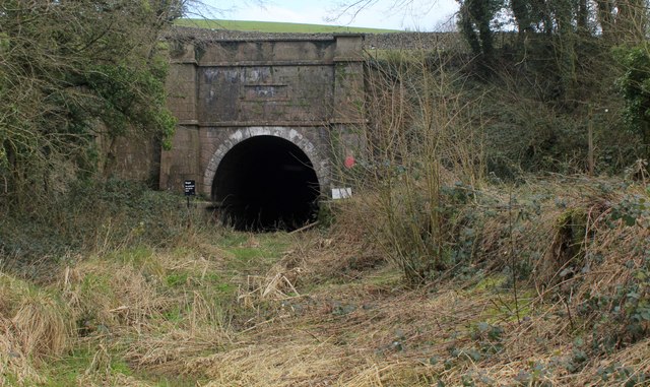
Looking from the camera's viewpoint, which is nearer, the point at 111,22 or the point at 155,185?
the point at 111,22

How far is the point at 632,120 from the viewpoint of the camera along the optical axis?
1311cm

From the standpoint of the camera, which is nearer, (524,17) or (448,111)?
(448,111)

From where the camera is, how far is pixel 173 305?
793cm

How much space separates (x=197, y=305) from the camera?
302 inches

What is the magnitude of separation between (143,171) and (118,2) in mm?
9526

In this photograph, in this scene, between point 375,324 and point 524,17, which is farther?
point 524,17

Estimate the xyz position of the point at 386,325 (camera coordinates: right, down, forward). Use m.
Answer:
(0.57, 1.22, 6.37)

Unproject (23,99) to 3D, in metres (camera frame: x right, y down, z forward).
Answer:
(-3.87, -1.22, 8.83)

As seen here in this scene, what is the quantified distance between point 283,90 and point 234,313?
13355 mm

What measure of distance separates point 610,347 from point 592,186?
2319 millimetres

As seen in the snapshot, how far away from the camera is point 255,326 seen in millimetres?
7090

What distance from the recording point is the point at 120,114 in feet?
44.4

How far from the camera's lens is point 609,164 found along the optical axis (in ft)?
45.8

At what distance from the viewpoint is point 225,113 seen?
2058cm

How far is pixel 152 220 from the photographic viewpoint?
1399 cm

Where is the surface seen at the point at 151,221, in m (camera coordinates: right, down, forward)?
(-3.48, 0.57, 13.78)

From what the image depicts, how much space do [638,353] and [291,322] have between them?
3.77 meters

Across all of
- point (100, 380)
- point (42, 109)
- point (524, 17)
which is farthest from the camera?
point (524, 17)

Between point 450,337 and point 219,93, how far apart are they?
16178 millimetres

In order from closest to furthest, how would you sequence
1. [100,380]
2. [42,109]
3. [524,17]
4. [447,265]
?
1. [100,380]
2. [447,265]
3. [42,109]
4. [524,17]

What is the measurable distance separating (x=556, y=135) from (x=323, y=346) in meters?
12.4

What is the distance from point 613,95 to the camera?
1545 cm
